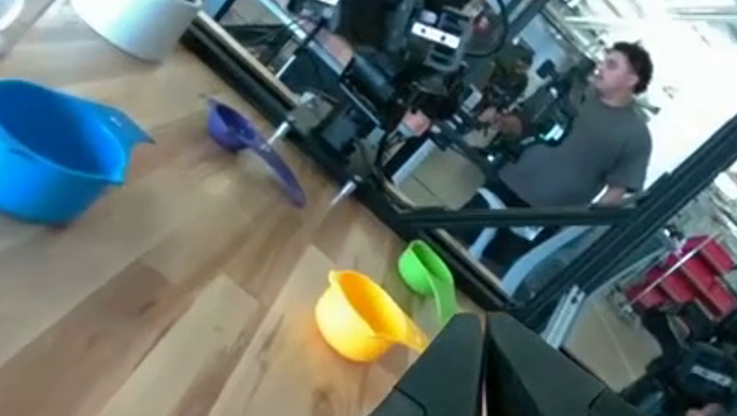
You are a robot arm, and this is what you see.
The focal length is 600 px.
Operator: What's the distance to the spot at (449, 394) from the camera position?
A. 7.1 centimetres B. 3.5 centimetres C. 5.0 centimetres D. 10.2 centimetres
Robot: A.
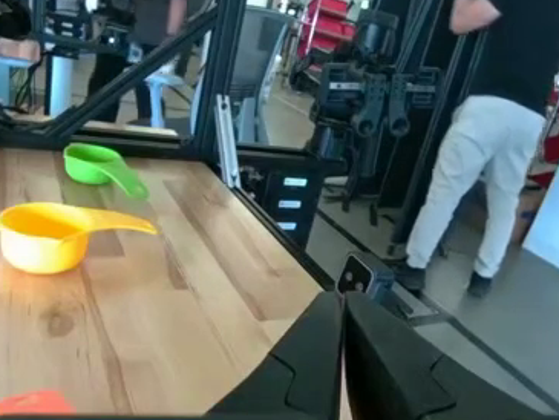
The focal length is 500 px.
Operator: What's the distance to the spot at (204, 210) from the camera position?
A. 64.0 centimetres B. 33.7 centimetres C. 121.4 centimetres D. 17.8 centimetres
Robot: A.
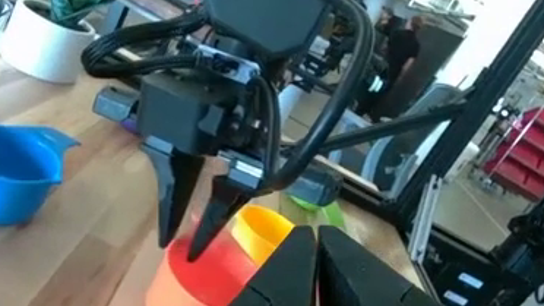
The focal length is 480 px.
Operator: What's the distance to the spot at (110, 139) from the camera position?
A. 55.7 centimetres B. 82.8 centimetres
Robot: A.
